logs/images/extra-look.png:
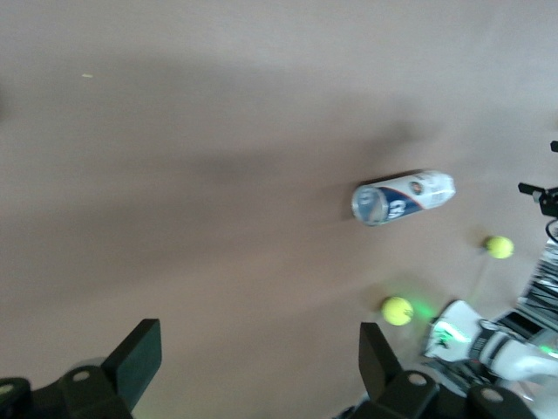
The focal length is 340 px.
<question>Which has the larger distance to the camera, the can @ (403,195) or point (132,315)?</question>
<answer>can @ (403,195)</answer>
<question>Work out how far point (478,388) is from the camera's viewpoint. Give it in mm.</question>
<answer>102</answer>
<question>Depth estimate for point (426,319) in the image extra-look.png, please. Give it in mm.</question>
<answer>1033</answer>
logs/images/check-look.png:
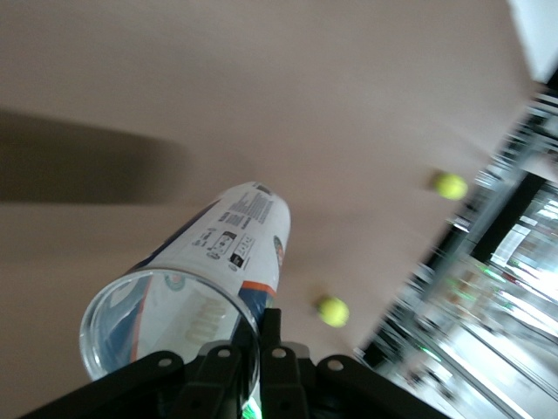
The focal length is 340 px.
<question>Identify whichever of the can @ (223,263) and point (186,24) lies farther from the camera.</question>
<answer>point (186,24)</answer>
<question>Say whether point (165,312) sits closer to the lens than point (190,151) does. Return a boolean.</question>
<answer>True</answer>
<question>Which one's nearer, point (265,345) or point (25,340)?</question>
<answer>point (265,345)</answer>
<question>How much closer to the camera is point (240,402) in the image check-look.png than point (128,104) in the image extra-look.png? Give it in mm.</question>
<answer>244</answer>
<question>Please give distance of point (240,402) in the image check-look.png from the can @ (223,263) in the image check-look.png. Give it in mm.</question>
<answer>57</answer>
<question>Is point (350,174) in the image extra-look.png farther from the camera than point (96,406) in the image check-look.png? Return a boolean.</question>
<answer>True</answer>
